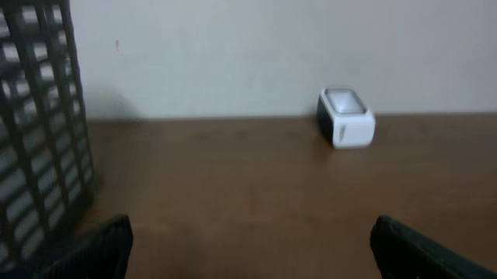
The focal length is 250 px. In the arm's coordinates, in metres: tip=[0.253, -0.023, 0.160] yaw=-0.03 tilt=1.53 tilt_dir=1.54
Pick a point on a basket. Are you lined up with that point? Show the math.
Basket: at (45, 154)
Going straight down, the gripper lands: below the image
Error right in the image ≈ -0.189 m
Error up in the image ≈ 0.130 m
Image right, in the arm's axes = (cos(yaw), sin(yaw)) = (cos(-0.03), sin(-0.03)) = (1.000, -0.030)
Image up, in the arm's axes = (-sin(yaw), cos(yaw)) = (0.030, 1.000)
Move = error right * image right + error up * image up = -0.189 * (1.000, -0.030) + 0.130 * (0.030, 1.000) = (-0.185, 0.136) m
Target = tip + move = (0.253, -0.023) + (-0.185, 0.136) = (0.068, 0.113) m
Length of the move = sqrt((-0.185)^2 + 0.136^2) = 0.230 m
Lined up (within 0.02 m)? 0.230 >= 0.02, so no
